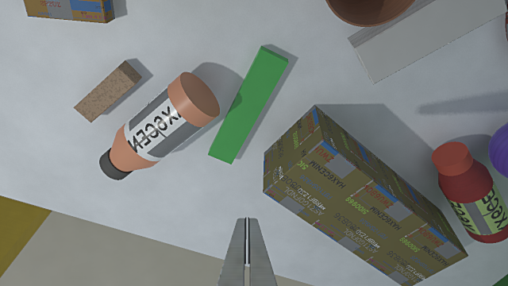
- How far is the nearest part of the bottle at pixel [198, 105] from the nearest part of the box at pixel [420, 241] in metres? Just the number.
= 0.065
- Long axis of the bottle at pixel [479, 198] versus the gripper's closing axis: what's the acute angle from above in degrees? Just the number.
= 52
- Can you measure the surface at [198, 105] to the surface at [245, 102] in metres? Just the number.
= 0.048
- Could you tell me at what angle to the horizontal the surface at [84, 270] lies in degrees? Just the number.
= 90
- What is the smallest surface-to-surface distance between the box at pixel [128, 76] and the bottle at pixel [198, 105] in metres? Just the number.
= 0.018
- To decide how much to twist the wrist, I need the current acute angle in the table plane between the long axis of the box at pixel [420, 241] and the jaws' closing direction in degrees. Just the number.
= 39
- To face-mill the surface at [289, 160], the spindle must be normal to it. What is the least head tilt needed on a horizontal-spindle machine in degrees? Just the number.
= 0
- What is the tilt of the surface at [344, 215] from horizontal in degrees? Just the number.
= 0
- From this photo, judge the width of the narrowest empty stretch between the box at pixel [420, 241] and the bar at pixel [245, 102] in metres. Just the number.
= 0.025
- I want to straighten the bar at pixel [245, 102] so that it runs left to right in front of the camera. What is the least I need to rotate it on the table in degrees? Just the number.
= 64
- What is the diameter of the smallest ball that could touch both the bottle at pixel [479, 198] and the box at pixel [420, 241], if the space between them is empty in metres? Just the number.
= 0.010
